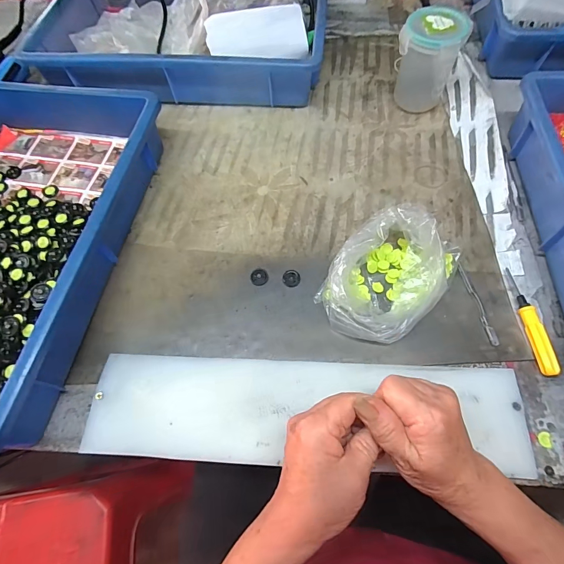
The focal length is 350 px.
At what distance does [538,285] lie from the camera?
0.378m

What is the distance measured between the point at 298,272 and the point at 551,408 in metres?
0.276

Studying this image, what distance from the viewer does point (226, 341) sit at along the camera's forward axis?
0.367 m

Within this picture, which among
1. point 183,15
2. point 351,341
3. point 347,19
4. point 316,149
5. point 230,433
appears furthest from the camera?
point 347,19

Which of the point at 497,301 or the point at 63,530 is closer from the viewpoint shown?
the point at 497,301

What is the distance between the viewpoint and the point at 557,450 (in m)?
0.304

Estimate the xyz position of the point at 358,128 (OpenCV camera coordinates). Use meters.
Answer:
(0.110, -0.222, 0.497)

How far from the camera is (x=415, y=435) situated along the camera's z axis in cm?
23.8

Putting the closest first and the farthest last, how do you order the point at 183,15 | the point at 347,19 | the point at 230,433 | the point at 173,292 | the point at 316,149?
the point at 230,433, the point at 173,292, the point at 316,149, the point at 183,15, the point at 347,19

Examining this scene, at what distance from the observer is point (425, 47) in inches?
16.46

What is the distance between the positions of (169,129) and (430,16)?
1.219 ft

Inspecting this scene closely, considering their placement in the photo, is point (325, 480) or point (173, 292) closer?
point (325, 480)

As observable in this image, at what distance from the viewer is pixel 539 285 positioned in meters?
0.377

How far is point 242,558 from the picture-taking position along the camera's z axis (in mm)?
224

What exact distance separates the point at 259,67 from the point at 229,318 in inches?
13.25

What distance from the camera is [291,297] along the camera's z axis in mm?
389

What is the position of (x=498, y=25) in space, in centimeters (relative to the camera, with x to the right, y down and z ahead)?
(29.5, -34.9, 47.0)

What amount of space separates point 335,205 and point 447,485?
317 mm

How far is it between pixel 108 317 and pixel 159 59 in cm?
34.8

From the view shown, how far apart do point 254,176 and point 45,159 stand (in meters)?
0.296

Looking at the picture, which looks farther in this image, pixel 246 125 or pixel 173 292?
pixel 246 125

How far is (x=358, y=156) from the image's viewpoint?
476 millimetres

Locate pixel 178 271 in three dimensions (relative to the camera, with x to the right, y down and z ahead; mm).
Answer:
(-123, -13, 411)
